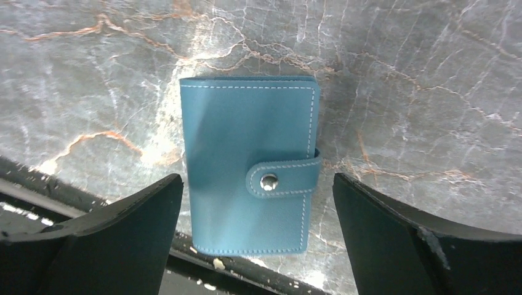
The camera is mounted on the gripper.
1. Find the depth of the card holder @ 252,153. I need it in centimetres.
14.1 cm
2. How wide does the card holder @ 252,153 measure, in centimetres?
7.4 cm
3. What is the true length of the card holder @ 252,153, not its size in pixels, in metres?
0.104 m
